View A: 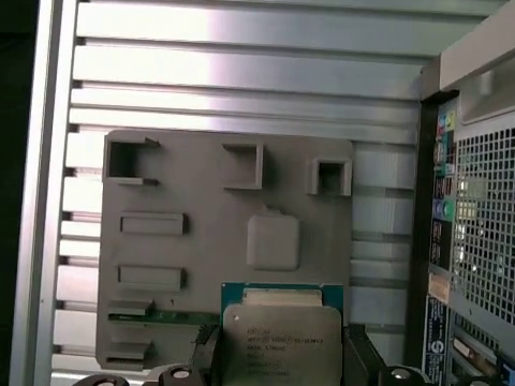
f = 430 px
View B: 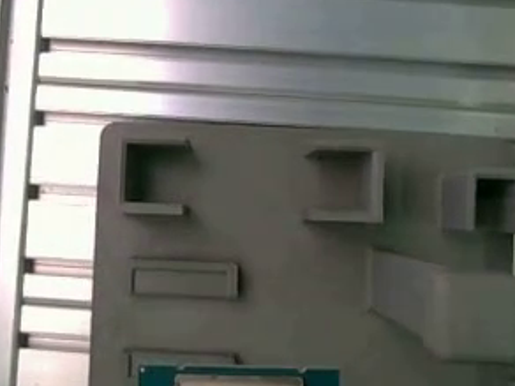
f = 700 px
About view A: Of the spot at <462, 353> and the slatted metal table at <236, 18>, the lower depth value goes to the spot at <462, 353>.
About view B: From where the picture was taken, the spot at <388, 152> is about 37.3 centimetres away.
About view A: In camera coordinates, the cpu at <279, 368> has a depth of 15.3 centimetres.
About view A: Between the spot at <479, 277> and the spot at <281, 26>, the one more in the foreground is the spot at <479, 277>.
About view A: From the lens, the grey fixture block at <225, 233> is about 37.0 centimetres away.
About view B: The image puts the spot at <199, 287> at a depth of 35.2 centimetres.
